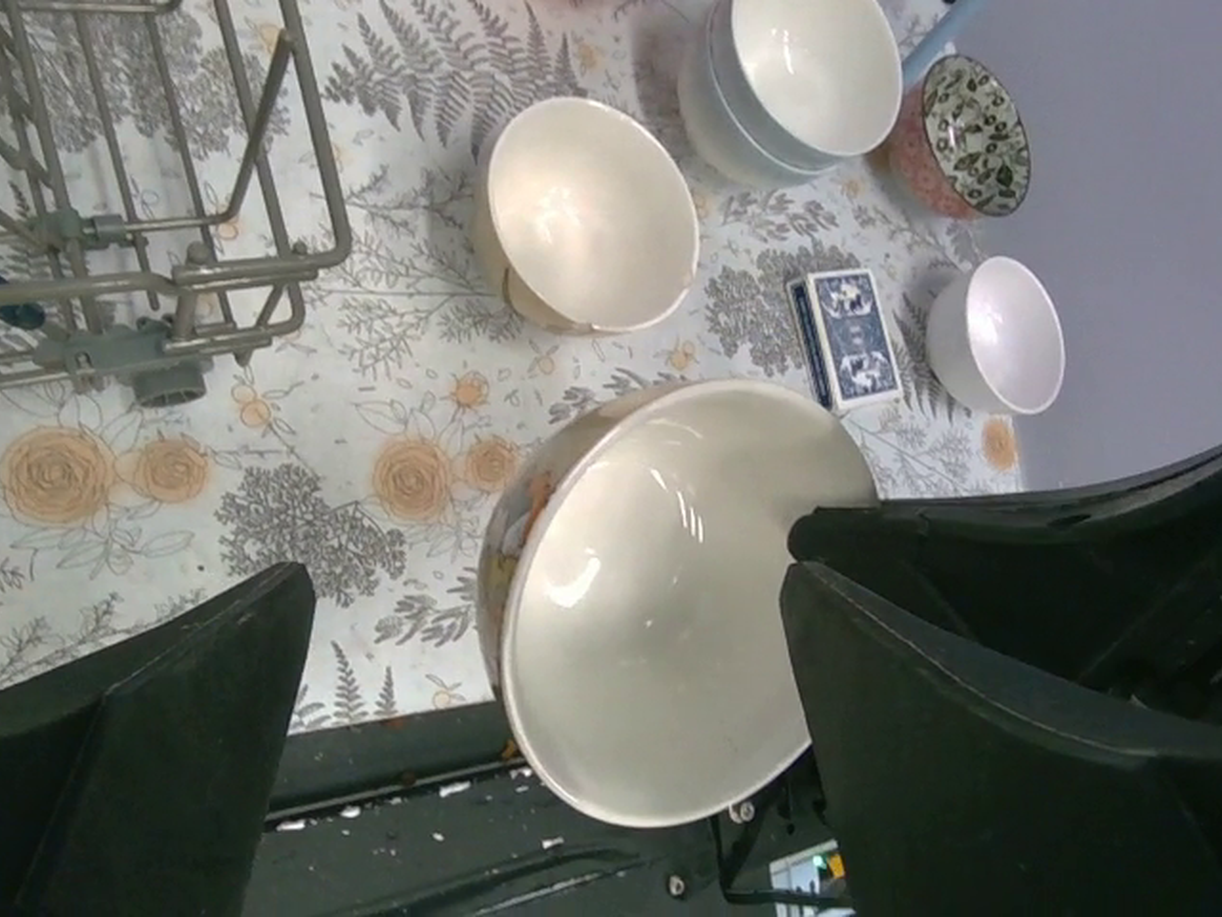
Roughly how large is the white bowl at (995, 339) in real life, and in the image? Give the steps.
Actual size ≈ 10.9 cm
Edges: (995, 258), (995, 411)
Size in pixels = 411 - 258 = 153 px
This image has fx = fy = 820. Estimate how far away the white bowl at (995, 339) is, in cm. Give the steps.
Depth = focal length · actual size / size in pixels = 820 · 10.9 / 153 = 58.4 cm
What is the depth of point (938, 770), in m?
0.090
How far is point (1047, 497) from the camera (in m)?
0.196
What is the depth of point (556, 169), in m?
0.424
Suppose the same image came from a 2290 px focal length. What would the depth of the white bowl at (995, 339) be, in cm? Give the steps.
Depth = focal length · actual size / size in pixels = 2290 · 10.9 / 153 = 163.1 cm
